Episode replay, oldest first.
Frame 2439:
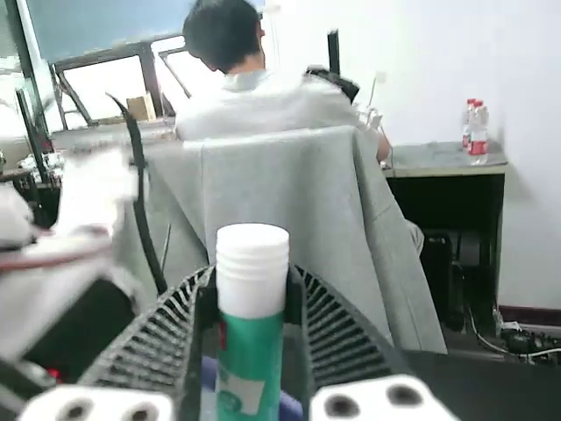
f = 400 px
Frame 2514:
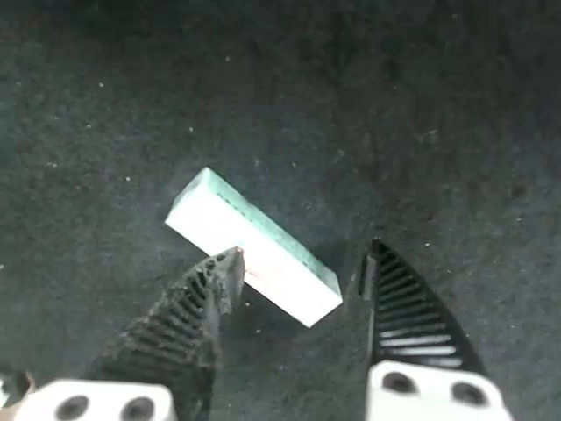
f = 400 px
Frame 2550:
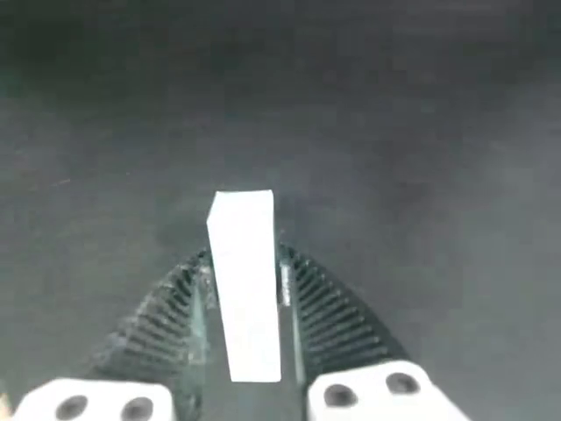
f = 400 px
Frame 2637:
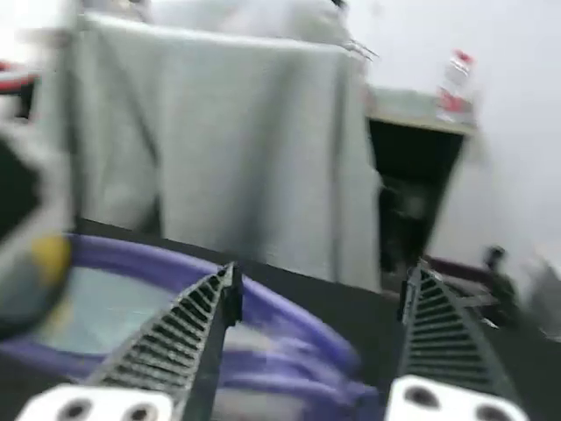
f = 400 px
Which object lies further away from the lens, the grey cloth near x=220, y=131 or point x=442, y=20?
Probably point x=442, y=20.
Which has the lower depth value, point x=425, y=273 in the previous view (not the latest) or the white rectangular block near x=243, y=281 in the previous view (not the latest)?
Pretty sure it's the white rectangular block near x=243, y=281 in the previous view (not the latest).
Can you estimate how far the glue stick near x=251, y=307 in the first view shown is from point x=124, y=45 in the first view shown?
I get 1.97 meters.
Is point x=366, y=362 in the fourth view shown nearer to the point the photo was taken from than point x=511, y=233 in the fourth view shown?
yep
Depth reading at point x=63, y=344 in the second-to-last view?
Point x=63, y=344 in the second-to-last view sits about 0.17 meters away.
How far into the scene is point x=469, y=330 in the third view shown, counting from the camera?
0.19 meters, roughly.
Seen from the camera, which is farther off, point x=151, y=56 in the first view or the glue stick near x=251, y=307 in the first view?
Point x=151, y=56 in the first view is deeper.
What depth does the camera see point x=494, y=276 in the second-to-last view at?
Around 0.18 meters.
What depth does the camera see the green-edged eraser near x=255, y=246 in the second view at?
It's about 0.12 meters away.
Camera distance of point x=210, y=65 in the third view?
Around 0.13 meters.
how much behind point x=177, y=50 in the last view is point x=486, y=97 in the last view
Around 0.87 meters, I think.
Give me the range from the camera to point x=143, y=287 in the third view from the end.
Roughly 0.14 meters.
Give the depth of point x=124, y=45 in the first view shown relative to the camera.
Looks like 1.81 meters.
